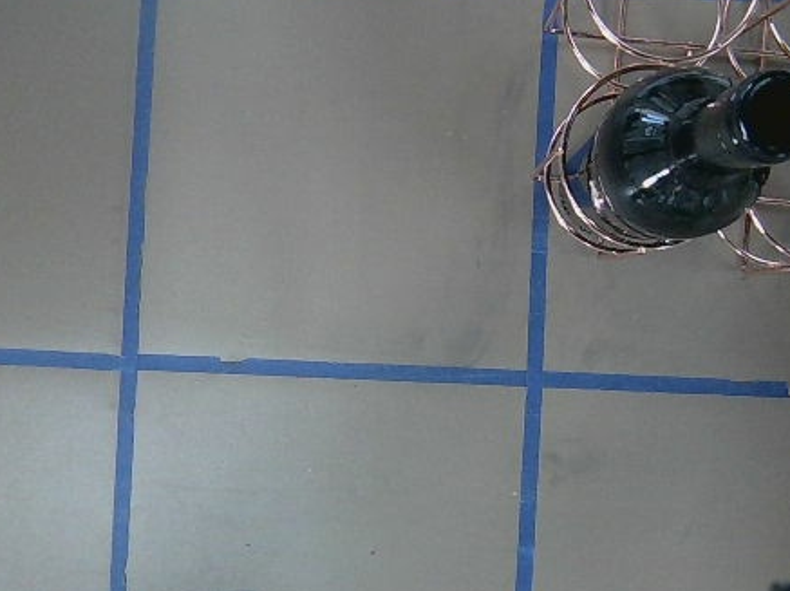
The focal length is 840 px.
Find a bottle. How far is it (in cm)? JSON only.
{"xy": [687, 145], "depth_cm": 30.4}
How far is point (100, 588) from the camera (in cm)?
50.4
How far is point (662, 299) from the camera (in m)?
0.50
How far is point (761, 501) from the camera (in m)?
0.50
